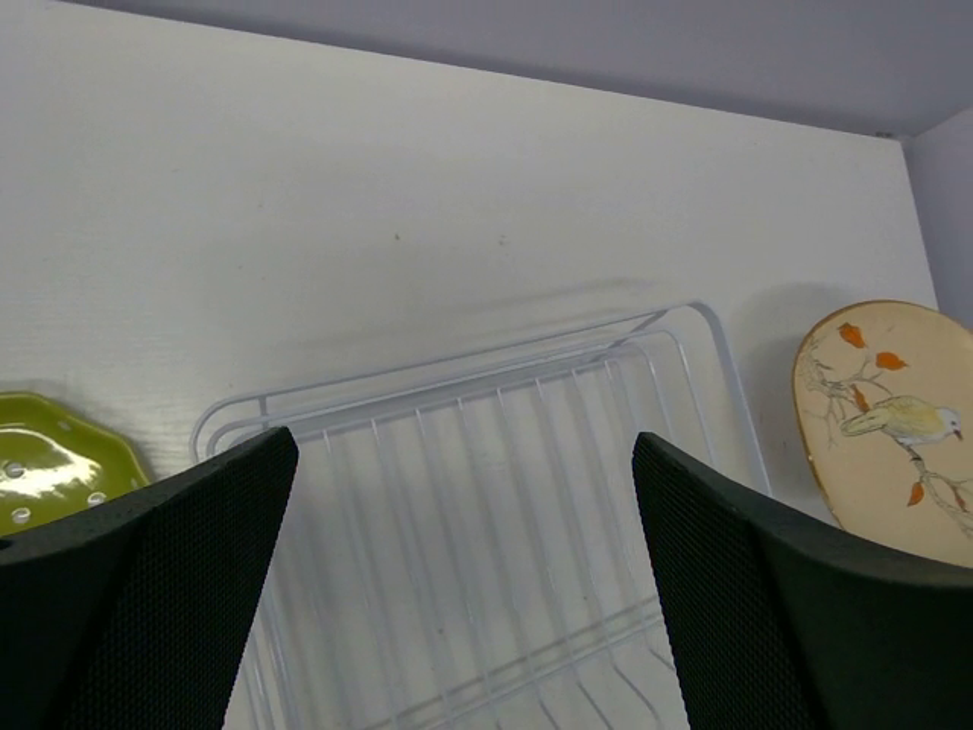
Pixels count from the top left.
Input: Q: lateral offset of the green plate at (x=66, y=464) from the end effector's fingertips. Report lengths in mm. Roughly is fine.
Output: left: 220 mm
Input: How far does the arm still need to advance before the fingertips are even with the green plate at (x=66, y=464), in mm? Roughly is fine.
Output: ~77 mm
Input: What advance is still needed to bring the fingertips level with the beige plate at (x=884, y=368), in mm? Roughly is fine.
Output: ~206 mm
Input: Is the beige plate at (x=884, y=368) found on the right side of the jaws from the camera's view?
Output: yep
